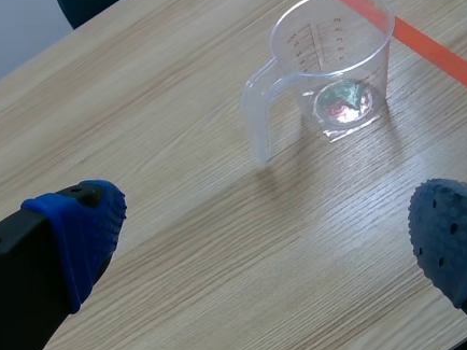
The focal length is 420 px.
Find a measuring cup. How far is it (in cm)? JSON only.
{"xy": [329, 43], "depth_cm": 37.2}
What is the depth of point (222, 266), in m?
0.346
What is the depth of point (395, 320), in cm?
28.2
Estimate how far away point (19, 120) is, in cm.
54.5
